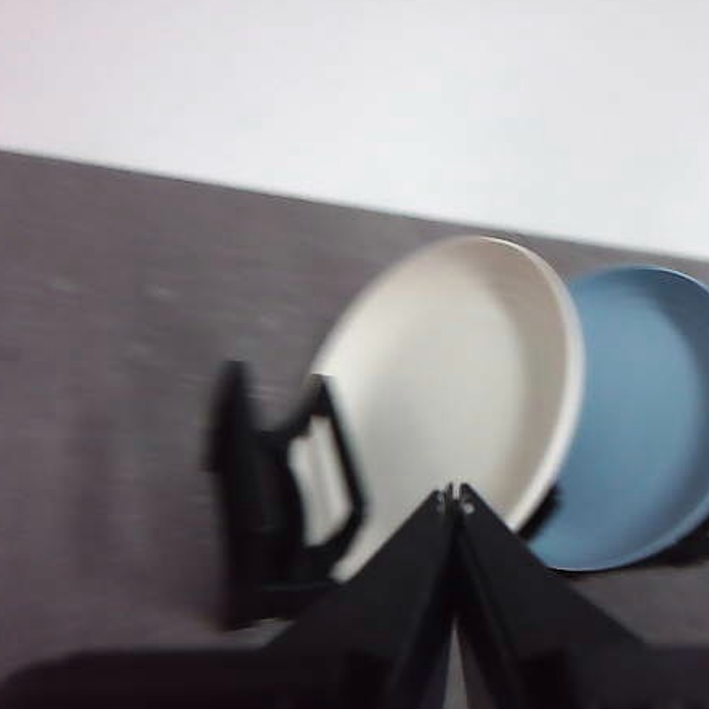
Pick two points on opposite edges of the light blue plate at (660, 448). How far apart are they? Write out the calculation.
Actual span ~ 18.0 cm
Opposite edges: (631, 561), (675, 272)
Span in pixels = sqrt((675 - 631)**2 + (561 - 272)**2) = 292 px
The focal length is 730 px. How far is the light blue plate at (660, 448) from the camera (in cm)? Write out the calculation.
Depth = focal length * actual span / span in pixels = 730 * 18.0 / 292 = 45.0 cm
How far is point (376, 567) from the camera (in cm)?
9.7
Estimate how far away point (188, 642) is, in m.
0.36
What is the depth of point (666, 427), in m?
0.44
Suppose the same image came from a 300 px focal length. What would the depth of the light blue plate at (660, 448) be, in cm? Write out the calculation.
Depth = focal length * actual span / span in pixels = 300 * 18.0 / 292 = 18.5 cm
